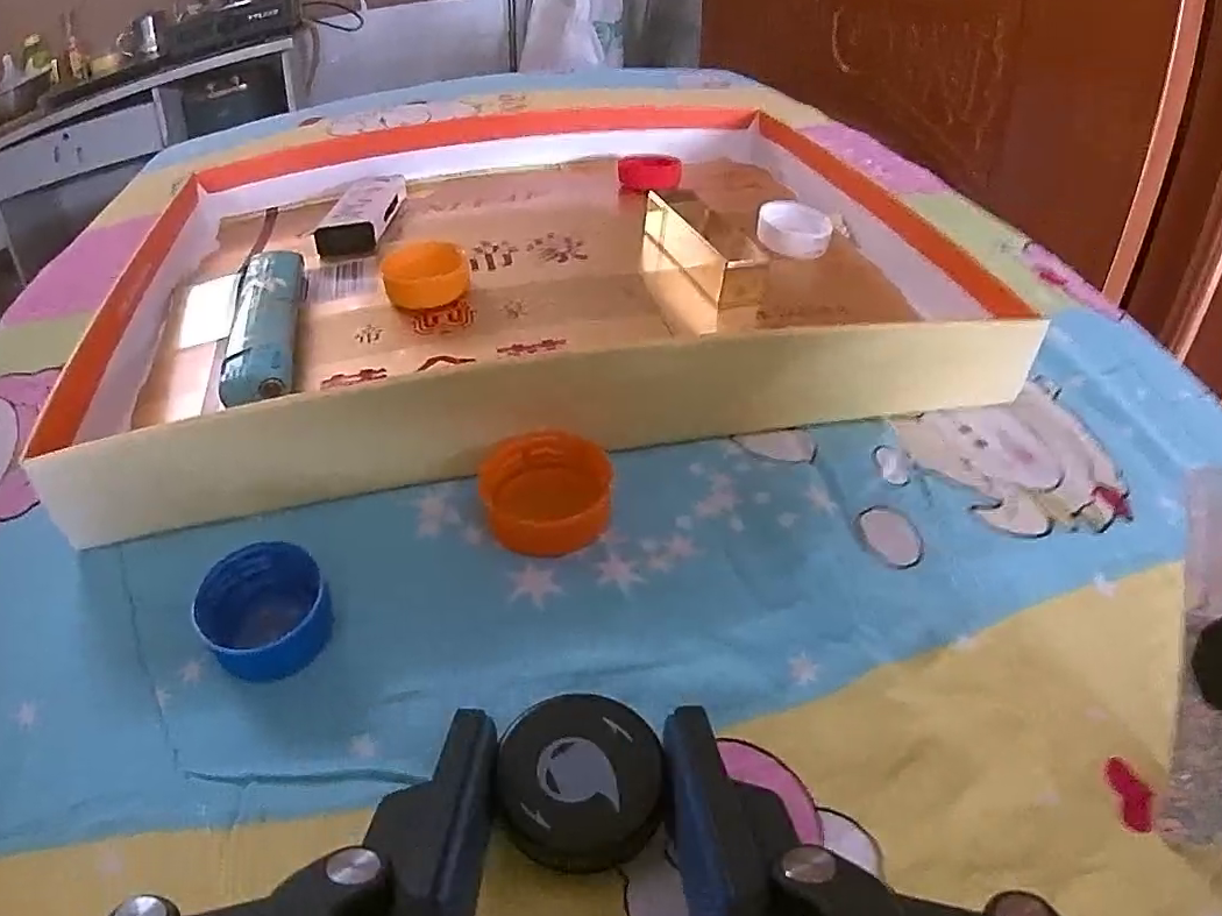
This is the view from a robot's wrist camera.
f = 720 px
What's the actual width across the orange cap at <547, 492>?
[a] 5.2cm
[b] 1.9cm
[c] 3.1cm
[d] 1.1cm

c

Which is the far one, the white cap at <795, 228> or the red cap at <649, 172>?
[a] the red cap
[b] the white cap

a

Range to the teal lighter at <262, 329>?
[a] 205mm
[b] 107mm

a

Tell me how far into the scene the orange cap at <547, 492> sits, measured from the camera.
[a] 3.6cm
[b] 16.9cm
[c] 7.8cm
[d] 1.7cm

b

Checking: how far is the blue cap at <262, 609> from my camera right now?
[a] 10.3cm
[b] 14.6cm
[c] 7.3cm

b

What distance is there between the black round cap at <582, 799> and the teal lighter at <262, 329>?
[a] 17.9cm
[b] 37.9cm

a

